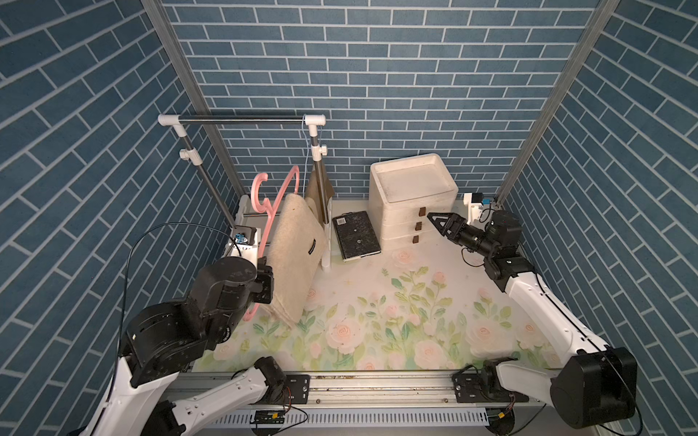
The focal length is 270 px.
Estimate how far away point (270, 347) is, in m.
0.825
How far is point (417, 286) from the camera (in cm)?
96.0
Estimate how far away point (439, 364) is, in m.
0.801
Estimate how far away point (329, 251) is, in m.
1.021
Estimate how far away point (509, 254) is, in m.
0.622
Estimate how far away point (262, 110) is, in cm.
94.2
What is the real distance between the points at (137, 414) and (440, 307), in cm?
79.2
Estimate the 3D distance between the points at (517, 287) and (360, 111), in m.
0.734
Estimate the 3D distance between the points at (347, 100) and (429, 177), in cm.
40.0
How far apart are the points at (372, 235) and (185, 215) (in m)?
0.647
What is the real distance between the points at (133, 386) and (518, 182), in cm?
130.0
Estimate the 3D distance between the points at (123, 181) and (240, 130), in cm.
45.8
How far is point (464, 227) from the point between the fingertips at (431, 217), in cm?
10.4
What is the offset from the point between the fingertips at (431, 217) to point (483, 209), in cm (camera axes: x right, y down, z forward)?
12.1, -1.9, -6.2
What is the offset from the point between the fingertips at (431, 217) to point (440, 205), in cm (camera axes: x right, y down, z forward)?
7.3, -4.4, 17.0
